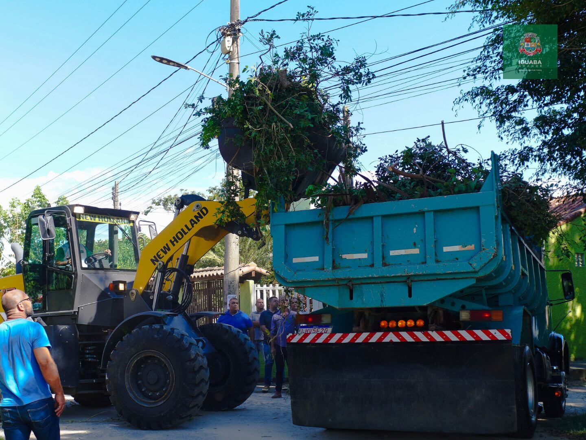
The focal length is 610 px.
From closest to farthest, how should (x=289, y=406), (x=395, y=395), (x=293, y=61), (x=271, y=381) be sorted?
(x=395, y=395)
(x=293, y=61)
(x=289, y=406)
(x=271, y=381)

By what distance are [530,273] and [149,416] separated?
5.35 metres

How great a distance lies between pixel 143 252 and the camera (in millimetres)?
9203

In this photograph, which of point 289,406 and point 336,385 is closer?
point 336,385

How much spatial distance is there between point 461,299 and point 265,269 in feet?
71.7

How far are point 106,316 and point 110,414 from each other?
58.8 inches

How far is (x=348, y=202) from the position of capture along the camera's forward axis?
270 inches

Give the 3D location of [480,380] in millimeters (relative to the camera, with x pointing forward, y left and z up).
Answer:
(6141, -1874, -1601)

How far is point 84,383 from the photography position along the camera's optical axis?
29.3ft

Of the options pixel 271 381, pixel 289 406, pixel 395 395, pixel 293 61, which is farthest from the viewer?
pixel 271 381

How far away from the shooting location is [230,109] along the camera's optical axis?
737 centimetres

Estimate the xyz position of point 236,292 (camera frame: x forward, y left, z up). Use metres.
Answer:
(13.56, 1.24, -1.60)

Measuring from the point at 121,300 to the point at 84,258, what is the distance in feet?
2.92

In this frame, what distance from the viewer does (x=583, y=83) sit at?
31.7 ft

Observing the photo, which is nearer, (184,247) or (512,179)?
(512,179)

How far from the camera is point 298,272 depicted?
6867mm

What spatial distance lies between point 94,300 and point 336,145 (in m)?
4.55

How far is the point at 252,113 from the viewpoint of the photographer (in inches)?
288

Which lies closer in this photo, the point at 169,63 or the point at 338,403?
the point at 338,403

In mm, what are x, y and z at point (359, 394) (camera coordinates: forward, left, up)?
(6578, -717, -1872)

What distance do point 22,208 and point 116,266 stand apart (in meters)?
18.8

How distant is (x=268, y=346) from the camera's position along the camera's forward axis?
12.7m

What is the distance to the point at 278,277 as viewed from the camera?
6996 mm
